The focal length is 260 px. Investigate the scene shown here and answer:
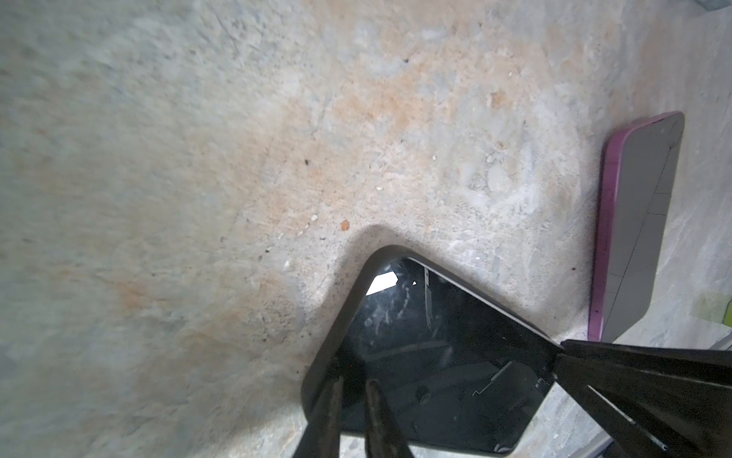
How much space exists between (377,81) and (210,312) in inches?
3.64

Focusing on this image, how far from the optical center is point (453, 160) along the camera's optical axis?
110mm

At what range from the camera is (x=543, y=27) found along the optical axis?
117 mm

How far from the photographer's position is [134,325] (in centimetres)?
7.5

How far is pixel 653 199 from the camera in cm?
17.1

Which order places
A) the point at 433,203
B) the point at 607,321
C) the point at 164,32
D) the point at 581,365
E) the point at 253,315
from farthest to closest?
the point at 607,321 → the point at 581,365 → the point at 433,203 → the point at 253,315 → the point at 164,32

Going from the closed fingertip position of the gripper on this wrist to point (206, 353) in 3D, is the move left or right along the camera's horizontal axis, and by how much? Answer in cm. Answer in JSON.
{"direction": "left", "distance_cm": 4.8}

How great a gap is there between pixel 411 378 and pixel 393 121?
0.324 ft

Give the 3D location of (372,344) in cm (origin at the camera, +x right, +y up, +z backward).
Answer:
(0.7, -3.6, -9.9)

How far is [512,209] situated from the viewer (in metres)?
0.132

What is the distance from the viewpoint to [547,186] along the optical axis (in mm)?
140

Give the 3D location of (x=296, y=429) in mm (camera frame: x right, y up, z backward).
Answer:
(-23, -71, -104)

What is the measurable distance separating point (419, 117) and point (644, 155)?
0.159 meters

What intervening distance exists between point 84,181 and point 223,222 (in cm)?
3.3

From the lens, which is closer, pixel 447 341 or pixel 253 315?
pixel 253 315

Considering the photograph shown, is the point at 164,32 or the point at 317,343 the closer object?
the point at 164,32

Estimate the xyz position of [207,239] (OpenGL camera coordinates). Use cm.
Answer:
(-4.5, 0.2, -7.9)

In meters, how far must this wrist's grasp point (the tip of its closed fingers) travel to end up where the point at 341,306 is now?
0.029

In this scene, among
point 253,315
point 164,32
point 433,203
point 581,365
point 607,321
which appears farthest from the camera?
point 607,321

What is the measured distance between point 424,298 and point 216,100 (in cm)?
9.5

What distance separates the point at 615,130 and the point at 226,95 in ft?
0.700

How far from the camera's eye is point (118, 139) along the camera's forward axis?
6.6 centimetres

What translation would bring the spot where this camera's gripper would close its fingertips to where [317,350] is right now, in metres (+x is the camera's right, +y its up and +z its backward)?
(-0.013, 0.012, -0.007)

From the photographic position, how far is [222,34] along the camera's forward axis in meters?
0.071

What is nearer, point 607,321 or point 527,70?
point 527,70

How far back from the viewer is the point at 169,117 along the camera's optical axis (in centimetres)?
6.9

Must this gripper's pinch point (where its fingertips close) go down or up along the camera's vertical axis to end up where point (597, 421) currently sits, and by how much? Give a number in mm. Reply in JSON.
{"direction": "down", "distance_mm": 34}
